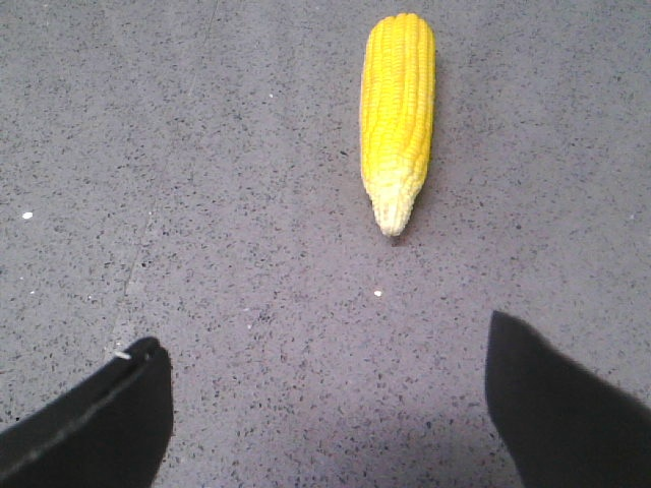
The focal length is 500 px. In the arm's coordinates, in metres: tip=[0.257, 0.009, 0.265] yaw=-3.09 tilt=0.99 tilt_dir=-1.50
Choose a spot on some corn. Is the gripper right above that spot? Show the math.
Corn: at (397, 106)
Spot straight below the gripper: (345, 486)
Gap right in the image ~ 0.041 m
Gap up in the image ~ 0.207 m
Image right, in the arm's axes = (cos(yaw), sin(yaw)) = (cos(-3.09), sin(-3.09)) = (-0.999, -0.052)
Image up, in the arm's axes = (-sin(yaw), cos(yaw)) = (0.052, -0.999)
Move = gap right * image right + gap up * image up = 0.041 * (-0.999, -0.052) + 0.207 * (0.052, -0.999) = (-0.030, -0.209) m
Goal = tip + move = (0.257, 0.009) + (-0.030, -0.209) = (0.227, -0.200) m
Length of the move = sqrt((-0.030)**2 + (-0.209)**2) = 0.211 m
Lined up (within 0.02 m)? 0.211 >= 0.02, so no
